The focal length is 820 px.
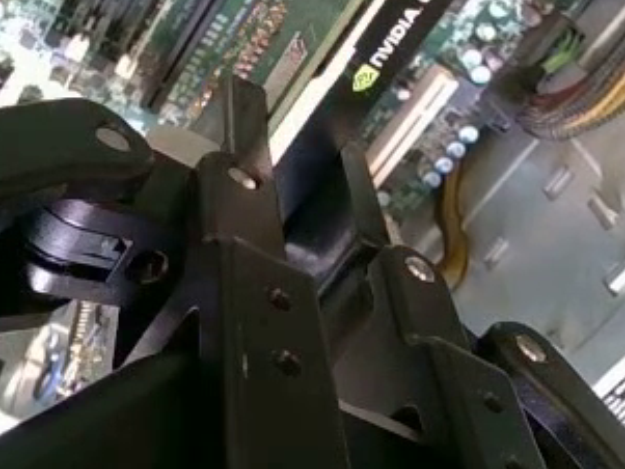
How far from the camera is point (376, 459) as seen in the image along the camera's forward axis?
0.09m

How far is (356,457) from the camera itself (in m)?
0.09

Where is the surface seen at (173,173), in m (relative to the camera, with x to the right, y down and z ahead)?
(-0.021, -0.009, 0.123)

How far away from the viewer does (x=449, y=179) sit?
0.38m

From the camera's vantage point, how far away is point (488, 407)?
9.6cm

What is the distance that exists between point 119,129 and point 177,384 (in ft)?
0.15

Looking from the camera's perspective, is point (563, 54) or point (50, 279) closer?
point (50, 279)

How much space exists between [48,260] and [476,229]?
27.5cm

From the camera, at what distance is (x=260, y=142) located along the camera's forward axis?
0.13 meters

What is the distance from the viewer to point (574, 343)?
0.29m

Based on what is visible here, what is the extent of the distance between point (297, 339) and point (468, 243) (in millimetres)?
280

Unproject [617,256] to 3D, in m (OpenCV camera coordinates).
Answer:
(0.102, 0.007, 0.285)

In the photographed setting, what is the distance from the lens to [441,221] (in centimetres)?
37.5

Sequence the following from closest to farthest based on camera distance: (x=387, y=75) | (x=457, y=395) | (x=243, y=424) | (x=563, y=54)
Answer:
1. (x=243, y=424)
2. (x=457, y=395)
3. (x=387, y=75)
4. (x=563, y=54)

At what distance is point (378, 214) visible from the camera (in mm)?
143

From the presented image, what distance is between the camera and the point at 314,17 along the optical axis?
14.5cm

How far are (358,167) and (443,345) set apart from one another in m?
0.05

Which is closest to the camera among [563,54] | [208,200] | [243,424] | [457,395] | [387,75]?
[243,424]

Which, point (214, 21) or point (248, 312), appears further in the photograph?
point (214, 21)

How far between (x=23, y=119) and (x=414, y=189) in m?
0.30

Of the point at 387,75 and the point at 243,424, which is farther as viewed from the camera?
the point at 387,75

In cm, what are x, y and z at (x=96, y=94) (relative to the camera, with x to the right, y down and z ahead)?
(-9.3, -6.1, 34.6)
